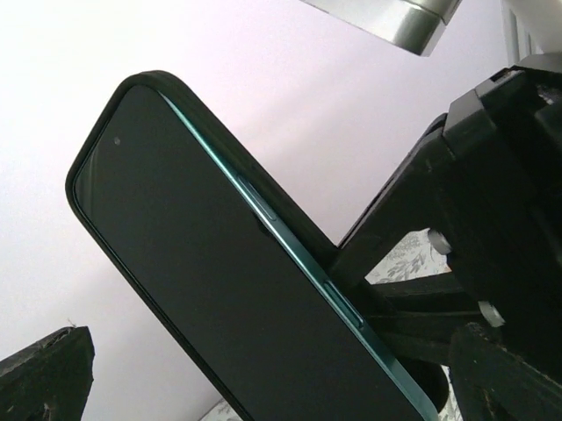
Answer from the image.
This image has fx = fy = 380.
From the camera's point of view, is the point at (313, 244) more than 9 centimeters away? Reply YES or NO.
YES
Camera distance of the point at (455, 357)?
9.4 centimeters
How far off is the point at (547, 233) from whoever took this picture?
7.4 centimeters
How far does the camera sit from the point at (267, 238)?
11.6 centimeters
